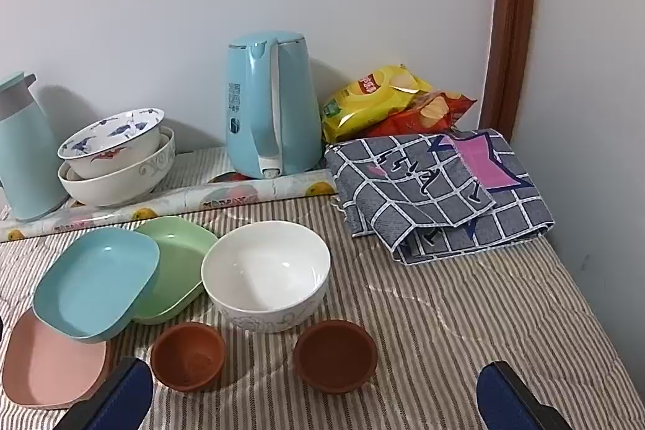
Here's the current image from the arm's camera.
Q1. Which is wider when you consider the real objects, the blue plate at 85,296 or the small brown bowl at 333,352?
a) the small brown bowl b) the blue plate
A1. b) the blue plate

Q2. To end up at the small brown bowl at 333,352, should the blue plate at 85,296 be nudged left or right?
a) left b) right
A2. b) right

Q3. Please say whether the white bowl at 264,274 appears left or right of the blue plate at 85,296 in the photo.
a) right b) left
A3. a) right

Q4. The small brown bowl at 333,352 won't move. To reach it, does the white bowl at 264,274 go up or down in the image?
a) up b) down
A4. b) down

